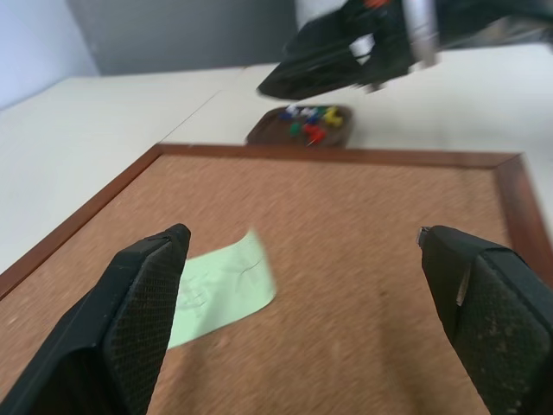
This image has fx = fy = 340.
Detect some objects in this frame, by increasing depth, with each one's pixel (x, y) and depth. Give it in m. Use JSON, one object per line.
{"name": "brown cork board", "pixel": [352, 326], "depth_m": 0.143}
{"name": "green sticky note", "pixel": [219, 288], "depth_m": 0.170}
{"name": "colorful push pin", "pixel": [318, 137], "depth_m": 0.283}
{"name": "colorful push pin", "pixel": [309, 129], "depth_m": 0.295}
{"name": "colorful push pin", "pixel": [295, 129], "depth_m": 0.299}
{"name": "colorful push pin", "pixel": [331, 118], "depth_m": 0.307}
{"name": "brown tray", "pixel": [270, 129], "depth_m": 0.308}
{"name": "colorful push pin", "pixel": [314, 119], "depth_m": 0.310}
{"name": "colorful push pin", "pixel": [307, 111], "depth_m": 0.325}
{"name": "colorful push pin", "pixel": [292, 110], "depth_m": 0.334}

